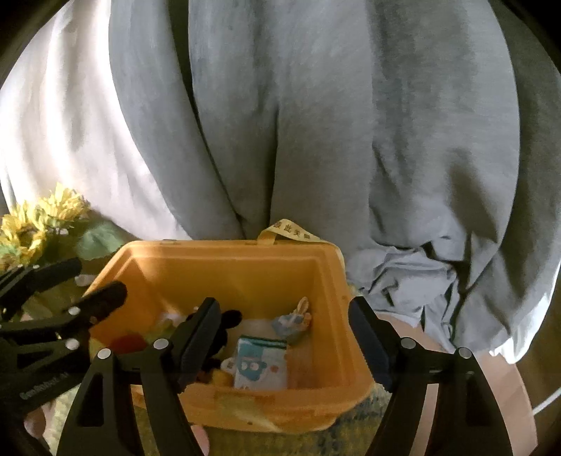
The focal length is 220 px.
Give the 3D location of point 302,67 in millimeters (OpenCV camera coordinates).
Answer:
(18, -160, 151)

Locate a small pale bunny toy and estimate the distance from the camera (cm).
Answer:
(295,319), 26.1 cm

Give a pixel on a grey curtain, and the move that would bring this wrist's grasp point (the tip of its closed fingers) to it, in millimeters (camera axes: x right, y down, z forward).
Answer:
(316, 140), offset (32, -135, 65)

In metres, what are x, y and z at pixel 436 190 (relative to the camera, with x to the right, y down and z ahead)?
(0.197, -0.064, 0.219)

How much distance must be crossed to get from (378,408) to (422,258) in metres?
0.244

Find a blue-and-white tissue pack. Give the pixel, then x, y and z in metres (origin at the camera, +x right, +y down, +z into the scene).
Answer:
[259,363], at (-0.022, 0.118, 0.185)

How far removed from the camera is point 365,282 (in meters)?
0.348

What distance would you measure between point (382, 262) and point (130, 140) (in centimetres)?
46.6

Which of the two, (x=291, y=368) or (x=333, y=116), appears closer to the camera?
(x=333, y=116)

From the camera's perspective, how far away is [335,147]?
0.195 m

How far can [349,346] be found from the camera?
0.140 m

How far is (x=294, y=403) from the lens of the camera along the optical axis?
103mm

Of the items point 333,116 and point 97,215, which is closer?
point 333,116

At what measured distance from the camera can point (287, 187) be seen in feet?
0.768

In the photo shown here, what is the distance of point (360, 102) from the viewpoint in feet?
0.554

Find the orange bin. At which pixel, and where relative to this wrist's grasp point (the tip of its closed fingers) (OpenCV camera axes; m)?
[224,267], offset (-0.073, -0.005, 0.131)

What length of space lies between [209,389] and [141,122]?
0.262 meters

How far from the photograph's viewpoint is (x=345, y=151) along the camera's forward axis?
19.8cm

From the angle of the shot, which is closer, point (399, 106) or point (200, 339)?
point (200, 339)

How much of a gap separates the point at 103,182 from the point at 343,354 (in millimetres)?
381

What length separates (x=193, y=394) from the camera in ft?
0.338
